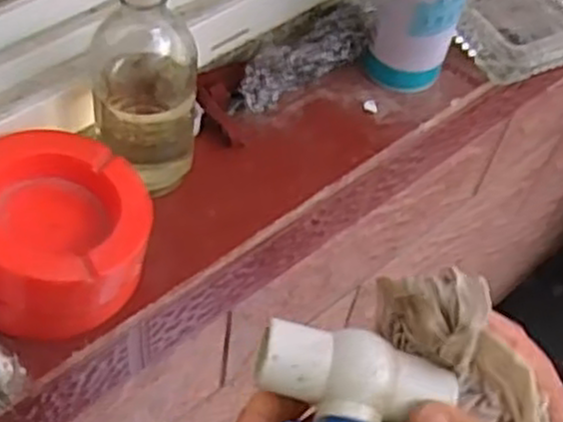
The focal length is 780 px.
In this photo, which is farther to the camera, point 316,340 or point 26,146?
point 26,146

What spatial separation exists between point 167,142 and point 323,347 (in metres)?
0.27

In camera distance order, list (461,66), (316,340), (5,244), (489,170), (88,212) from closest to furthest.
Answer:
(316,340) < (5,244) < (88,212) < (461,66) < (489,170)

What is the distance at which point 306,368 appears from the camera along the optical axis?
0.29m

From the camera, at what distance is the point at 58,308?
1.571 ft

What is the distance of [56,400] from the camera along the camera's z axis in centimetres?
50.9

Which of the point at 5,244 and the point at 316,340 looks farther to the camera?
the point at 5,244

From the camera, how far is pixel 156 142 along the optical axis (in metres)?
0.52

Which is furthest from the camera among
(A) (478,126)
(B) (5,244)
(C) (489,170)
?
(C) (489,170)

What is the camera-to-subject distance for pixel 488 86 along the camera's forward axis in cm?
69.7

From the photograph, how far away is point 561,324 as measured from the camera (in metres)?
1.74

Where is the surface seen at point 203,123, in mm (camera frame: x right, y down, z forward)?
(-62, -69, 611)

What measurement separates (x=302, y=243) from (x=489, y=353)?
0.35 meters

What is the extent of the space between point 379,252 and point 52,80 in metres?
0.42

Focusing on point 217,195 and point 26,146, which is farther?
point 217,195

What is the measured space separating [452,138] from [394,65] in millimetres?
105

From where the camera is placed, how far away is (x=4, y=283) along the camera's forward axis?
46.3 centimetres

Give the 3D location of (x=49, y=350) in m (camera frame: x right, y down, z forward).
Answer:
(-0.147, 0.089, 0.484)

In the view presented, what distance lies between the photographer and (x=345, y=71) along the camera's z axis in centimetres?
67.0

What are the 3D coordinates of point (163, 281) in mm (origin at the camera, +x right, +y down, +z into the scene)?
(-81, 49, 530)

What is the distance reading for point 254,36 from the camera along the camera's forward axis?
0.65 metres

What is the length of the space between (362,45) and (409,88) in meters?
0.06

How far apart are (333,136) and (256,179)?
0.08 m
